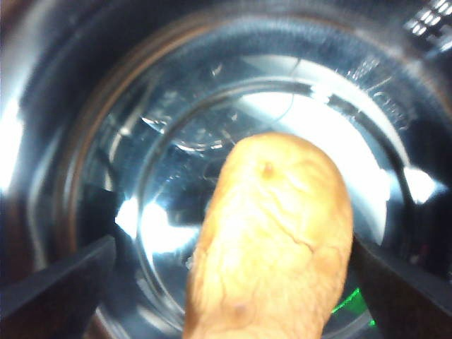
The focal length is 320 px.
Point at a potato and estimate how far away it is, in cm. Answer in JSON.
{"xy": [272, 254], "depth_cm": 9.2}
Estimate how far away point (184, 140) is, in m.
0.158
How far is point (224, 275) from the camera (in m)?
0.094
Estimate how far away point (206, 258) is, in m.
0.098
